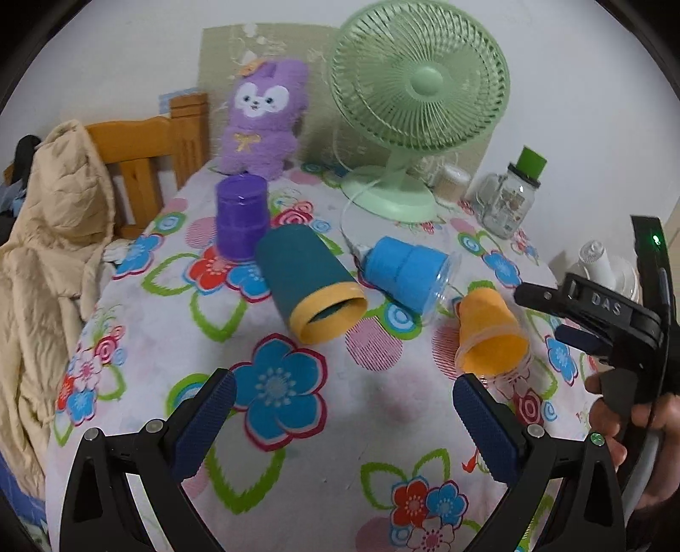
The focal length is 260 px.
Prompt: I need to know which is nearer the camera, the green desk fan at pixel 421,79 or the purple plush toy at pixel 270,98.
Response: That's the green desk fan.

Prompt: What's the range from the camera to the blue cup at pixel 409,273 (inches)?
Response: Its depth is about 9.0 in.

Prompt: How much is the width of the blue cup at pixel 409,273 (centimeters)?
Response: Maybe 5.7 cm.

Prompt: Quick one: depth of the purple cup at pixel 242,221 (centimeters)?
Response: The purple cup at pixel 242,221 sits about 23.0 cm away.

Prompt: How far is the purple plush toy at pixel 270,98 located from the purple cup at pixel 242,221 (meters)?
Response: Looks like 0.248 m.

